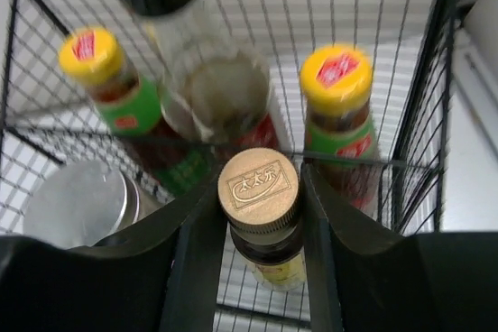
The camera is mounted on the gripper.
In reality, the yellow cap at column 336, row 71 is 32 mm wide.
